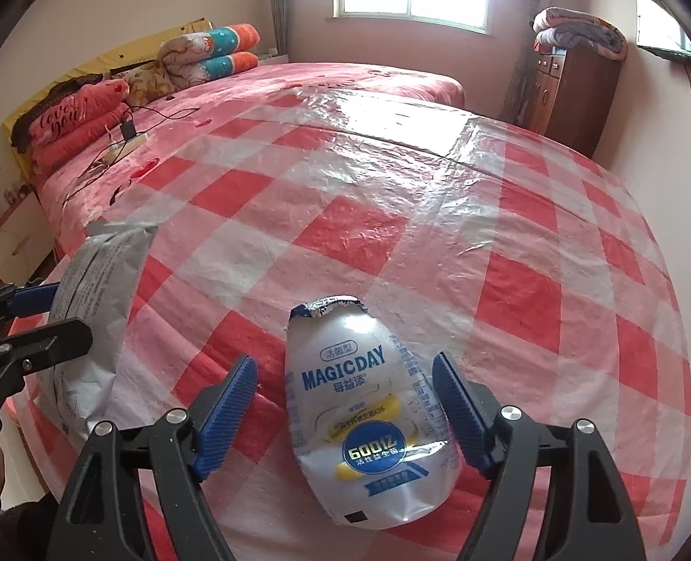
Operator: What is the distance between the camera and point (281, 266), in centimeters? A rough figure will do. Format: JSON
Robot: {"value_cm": 16}
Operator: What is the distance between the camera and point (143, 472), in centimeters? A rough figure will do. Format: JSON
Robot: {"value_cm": 8}
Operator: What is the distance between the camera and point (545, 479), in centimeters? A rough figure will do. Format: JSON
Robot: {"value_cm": 8}
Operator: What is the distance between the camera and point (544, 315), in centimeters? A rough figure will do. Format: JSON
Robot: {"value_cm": 13}
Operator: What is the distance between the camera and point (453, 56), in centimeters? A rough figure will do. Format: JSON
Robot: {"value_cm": 168}
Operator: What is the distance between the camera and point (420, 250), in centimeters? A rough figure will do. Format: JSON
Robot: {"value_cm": 16}
